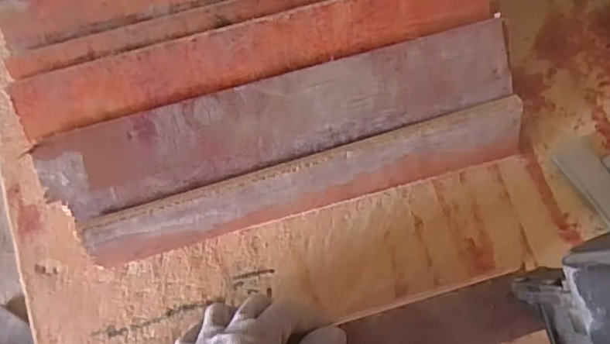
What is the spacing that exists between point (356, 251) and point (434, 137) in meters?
0.12

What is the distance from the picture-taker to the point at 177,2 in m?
0.40

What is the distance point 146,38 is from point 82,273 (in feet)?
0.70

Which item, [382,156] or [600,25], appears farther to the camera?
[600,25]

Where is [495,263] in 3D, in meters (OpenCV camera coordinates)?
(0.166, 0.080, 0.452)

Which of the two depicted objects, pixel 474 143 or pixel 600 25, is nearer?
pixel 474 143

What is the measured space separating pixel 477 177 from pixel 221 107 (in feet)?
0.78

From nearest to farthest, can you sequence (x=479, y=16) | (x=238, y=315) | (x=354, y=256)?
(x=238, y=315), (x=479, y=16), (x=354, y=256)

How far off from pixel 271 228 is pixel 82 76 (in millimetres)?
198

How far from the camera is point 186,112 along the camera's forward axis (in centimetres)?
39.2

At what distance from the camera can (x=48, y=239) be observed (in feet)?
1.53

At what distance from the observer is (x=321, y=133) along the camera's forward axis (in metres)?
0.42

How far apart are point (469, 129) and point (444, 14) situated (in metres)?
0.10

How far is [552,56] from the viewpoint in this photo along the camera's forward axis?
1.603ft

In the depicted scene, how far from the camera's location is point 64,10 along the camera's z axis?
1.293ft

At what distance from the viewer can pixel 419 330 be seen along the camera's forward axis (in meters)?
0.39

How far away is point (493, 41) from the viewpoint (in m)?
0.40

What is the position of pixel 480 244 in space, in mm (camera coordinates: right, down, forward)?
(155, 64, 457)

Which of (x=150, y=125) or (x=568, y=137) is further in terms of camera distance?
(x=568, y=137)

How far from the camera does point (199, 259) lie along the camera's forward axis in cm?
45.8

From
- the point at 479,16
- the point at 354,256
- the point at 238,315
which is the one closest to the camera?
the point at 238,315

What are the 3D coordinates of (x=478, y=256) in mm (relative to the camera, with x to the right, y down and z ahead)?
(152, 74, 455)

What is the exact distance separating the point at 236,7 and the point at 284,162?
12.7 cm
